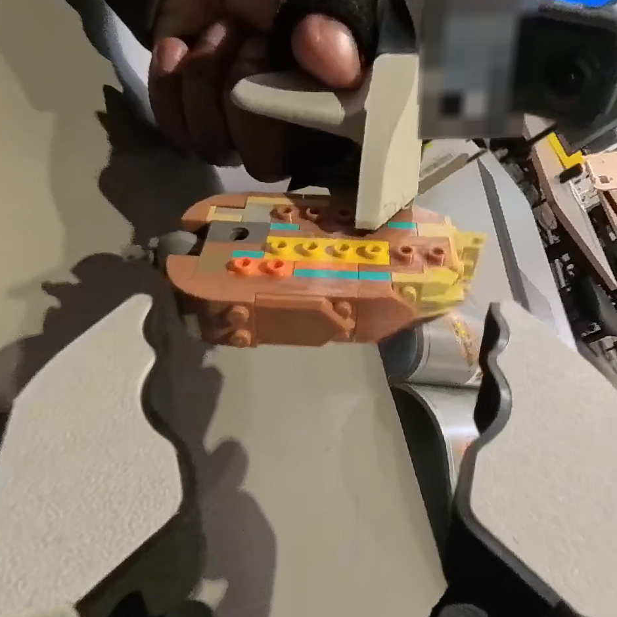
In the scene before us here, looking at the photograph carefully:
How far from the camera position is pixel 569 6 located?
8.50 inches

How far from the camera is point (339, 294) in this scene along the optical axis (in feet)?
0.411

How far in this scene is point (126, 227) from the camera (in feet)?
0.709

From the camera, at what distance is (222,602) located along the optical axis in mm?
173

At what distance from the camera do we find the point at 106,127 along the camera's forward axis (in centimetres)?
23.3

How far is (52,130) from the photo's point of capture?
21.1 cm

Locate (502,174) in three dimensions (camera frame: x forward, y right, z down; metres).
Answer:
(0.838, 0.311, -0.212)

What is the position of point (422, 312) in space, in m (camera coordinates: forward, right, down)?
(0.136, 0.030, 0.001)

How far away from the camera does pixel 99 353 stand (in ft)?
0.337

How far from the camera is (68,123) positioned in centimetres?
21.8

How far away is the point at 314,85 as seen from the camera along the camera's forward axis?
0.169m
